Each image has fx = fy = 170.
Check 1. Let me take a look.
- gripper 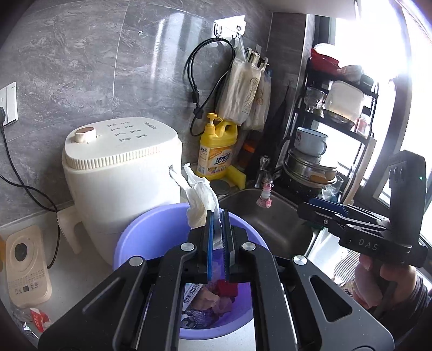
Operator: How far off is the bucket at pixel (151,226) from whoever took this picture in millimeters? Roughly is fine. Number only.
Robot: 216
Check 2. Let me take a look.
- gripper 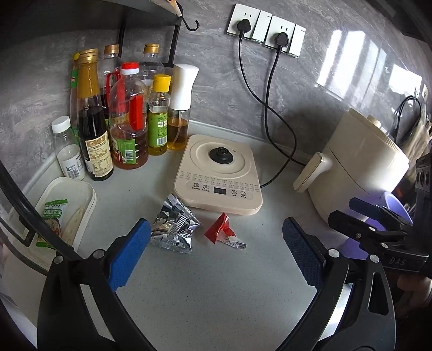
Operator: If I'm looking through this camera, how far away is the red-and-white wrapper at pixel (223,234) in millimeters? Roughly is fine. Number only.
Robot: 261
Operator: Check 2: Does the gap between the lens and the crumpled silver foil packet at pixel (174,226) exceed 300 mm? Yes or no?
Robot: No
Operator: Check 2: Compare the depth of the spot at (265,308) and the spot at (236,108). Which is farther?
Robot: spot at (236,108)
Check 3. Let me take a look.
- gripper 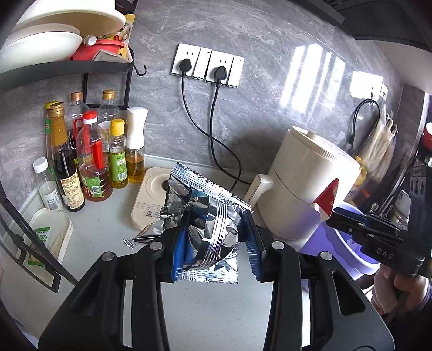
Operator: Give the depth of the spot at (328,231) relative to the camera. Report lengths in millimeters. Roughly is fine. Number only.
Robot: 222
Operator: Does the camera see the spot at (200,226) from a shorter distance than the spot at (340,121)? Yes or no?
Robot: Yes
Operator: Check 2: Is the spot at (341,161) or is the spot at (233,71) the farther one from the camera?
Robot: spot at (233,71)
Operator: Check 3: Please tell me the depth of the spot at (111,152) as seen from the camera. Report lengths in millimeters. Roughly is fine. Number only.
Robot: 343
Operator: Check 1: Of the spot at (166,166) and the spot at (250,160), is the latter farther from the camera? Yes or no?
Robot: Yes
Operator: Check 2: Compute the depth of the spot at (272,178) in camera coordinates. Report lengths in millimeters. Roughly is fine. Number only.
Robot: 375
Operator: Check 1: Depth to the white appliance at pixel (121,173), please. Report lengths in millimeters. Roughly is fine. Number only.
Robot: 175
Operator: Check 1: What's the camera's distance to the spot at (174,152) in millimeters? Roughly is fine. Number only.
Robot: 237
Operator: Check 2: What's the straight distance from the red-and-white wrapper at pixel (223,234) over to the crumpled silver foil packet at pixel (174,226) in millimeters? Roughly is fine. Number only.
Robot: 87
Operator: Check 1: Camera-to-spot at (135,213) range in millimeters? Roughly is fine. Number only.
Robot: 212
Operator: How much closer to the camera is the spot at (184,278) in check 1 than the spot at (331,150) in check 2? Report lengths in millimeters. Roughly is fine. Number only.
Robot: 258
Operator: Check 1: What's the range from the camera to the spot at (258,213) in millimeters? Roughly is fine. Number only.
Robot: 642
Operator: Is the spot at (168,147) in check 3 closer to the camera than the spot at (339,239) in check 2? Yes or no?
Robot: No
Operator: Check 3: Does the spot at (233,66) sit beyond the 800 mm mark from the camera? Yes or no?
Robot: No
